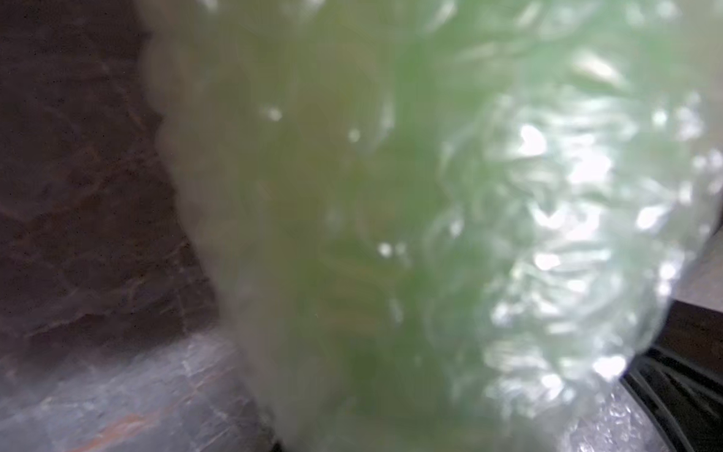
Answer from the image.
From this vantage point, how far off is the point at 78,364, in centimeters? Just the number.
10.6
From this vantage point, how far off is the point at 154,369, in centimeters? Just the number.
11.5
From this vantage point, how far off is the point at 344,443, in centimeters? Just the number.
7.9
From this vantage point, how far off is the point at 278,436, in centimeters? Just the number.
8.5
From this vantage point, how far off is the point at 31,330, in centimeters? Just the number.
9.9
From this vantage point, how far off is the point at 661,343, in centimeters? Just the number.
9.8
